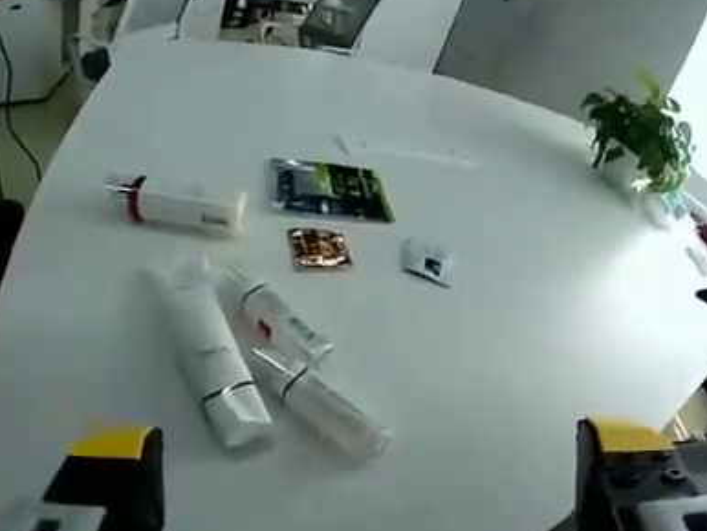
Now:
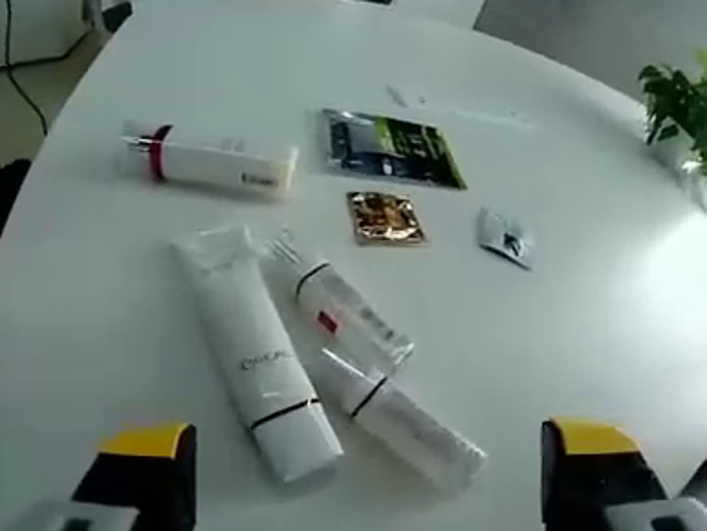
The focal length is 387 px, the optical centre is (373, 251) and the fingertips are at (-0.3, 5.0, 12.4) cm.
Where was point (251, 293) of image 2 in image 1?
[207, 307]
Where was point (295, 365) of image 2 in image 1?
[238, 359]
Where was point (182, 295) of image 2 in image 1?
[153, 310]
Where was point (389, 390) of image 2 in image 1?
[309, 379]
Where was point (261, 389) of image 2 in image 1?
[210, 374]
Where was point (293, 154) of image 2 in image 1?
[243, 199]
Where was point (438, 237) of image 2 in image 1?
[364, 263]
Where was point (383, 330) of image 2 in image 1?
[306, 332]
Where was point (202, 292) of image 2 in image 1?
[169, 307]
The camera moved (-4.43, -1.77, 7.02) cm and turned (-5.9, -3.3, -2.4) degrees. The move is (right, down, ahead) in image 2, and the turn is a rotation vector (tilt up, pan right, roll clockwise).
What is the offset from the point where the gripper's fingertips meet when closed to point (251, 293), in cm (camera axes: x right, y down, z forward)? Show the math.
In image 1: (207, 307)
Lens distortion: too large to triangulate
Depth ≈ 23.8 cm
Right of the camera ≈ -7.8 cm
Down from the camera ≈ 2.7 cm
Offset = (right, down, depth) - fingertips = (-7.8, 2.7, 23.8) - (-0.3, 5.0, 12.4) = (-7.5, -2.3, 11.4) cm
Between the fingers? no
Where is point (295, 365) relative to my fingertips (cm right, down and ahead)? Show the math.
In image 1: (238, 359)
Lens distortion: small
Corrected for the turn = (238, 359) rotated by (5.9, 3.3, 2.4) degrees = (262, 311)
Shift in y = 311 - 365 = -54 px
Pixels from centre = 311 - 251 = 60 px
Depth = (focal length × move down - pixels from centre × move ahead) / shift = (387 × (-1.77) - 60 × 7.02) / (-54) = (-684.99 - 421.2) / (-54) = -1106.19 / (-54) = 20.5 cm
Right of the camera ≈ -4.3 cm
Down from the camera ≈ 6.3 cm
Offset = (right, down, depth) - fingertips = (-4.3, 6.3, 20.5) - (-0.3, 5.0, 12.4) = (-4.0, 1.3, 8.1) cm
Between the fingers? no
